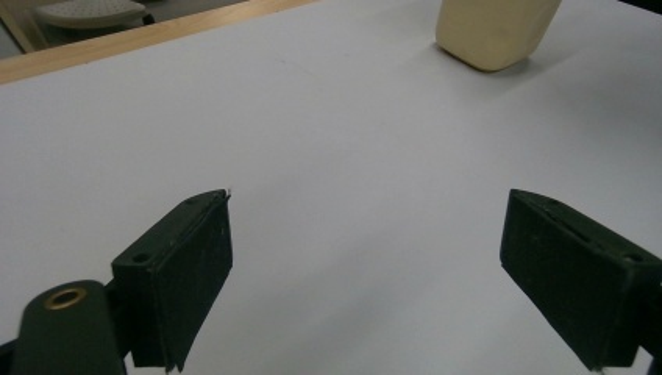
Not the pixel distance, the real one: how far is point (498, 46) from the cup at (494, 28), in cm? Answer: The distance is about 1.6 cm.
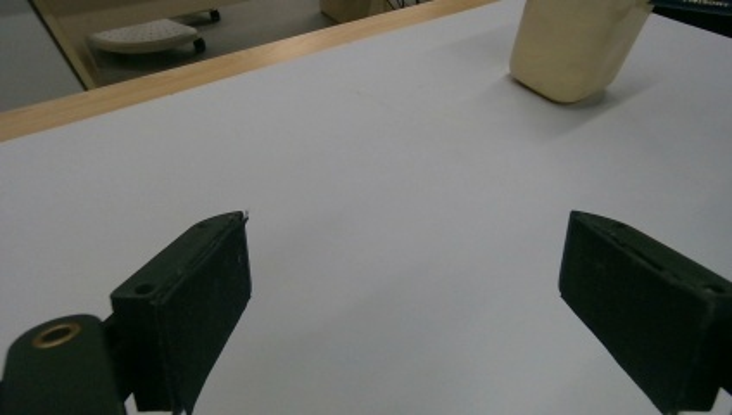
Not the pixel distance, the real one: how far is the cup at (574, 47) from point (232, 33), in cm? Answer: The distance is about 180.9 cm.
